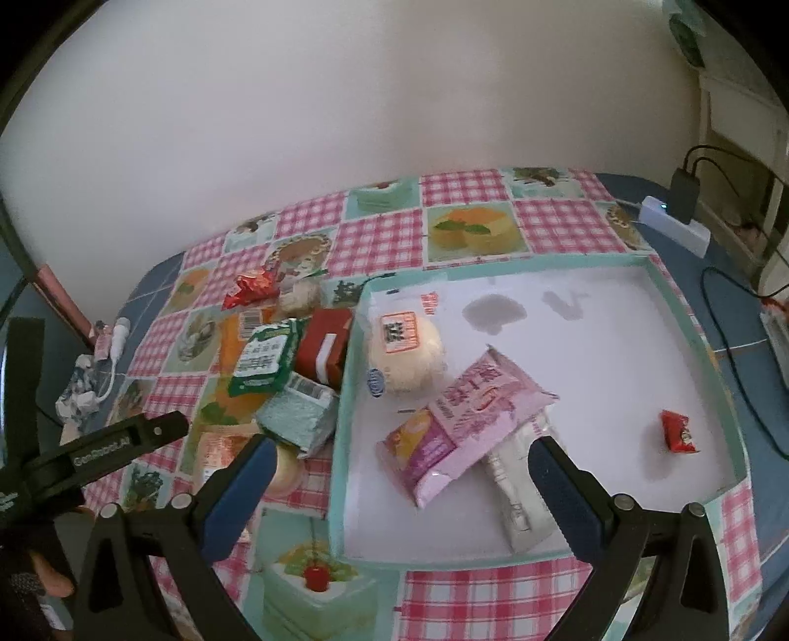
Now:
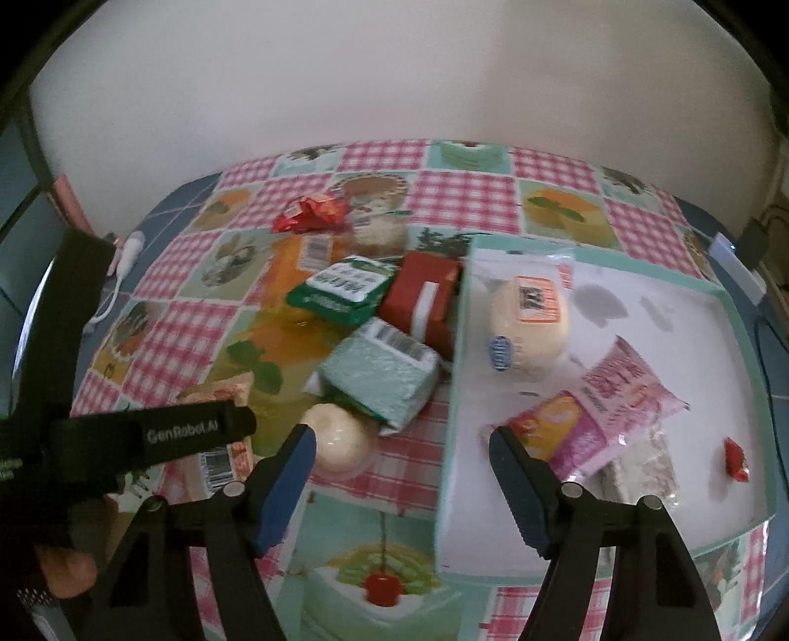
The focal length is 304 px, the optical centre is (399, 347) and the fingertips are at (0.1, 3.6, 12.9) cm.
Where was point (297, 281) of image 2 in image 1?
[240, 350]
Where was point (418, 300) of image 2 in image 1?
[320, 350]
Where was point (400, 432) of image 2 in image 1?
[313, 455]
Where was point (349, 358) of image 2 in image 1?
[271, 405]
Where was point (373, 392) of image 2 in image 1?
[288, 427]
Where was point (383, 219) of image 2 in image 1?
[302, 284]
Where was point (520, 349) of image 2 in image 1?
[389, 377]
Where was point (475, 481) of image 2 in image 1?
[373, 488]
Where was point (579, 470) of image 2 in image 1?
[436, 470]
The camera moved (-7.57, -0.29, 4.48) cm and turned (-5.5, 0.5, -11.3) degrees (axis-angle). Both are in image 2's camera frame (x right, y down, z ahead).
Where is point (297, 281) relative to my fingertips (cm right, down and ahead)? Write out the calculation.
In image 1: (240, 350)
Lens distortion: too large to triangulate
Depth by eye ≈ 20.4 cm
Right of the camera ≈ -7.3 cm
Down from the camera ≈ -4.7 cm
From the fingertips = (right, down, depth) - fingertips = (-7.3, -4.7, 20.4) - (0.1, 3.6, 12.9) = (-7.4, -8.3, 7.5) cm
If I closed now, would that point be between the fingertips? no
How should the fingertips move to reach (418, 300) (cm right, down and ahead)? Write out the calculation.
In image 1: (320, 350)
Lens distortion: small
With the camera's turn undone = (320, 350) rotated by (5.5, -0.5, 11.3) degrees = (321, 305)
Parallax in x = 321 - 418 = -97 px
Pixels from centre = 321 - 399 = -78 px
Depth = (focal length * move right - pixels from centre * move ahead) / parallax = (304 * (-7.57) - (-78) * 4.48) / (-97) = (-2301.28 - (-349.44)) / (-97) = -1951.84 / (-97) = 20.1 cm
Right of the camera = (x - centre x) * depth / focal length = (418 - 399) * 20.1 / 304 = 1.3 cm
Down from the camera = (y - centre y) * depth / focal length = (300 - 347) * 20.1 / 304 = -3.1 cm
From the fingertips = (right, down, depth) - fingertips = (1.3, -3.1, 20.1) - (0.1, 3.6, 12.9) = (1.2, -6.7, 7.2) cm
If I closed now, would that point be between the fingertips? no
